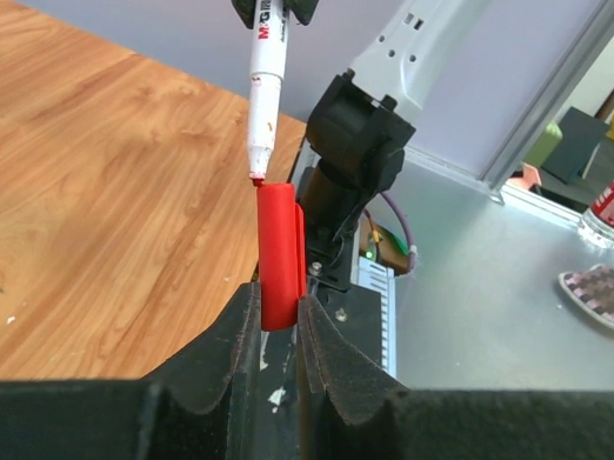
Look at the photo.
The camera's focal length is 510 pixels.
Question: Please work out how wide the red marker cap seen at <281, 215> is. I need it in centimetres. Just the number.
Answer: 1.3

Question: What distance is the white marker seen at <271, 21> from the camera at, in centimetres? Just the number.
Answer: 14.0

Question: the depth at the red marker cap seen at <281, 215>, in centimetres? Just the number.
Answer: 14.2

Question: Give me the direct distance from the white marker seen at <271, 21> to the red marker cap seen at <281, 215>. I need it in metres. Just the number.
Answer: 0.054

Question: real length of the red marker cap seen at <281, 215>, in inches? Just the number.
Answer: 1.6

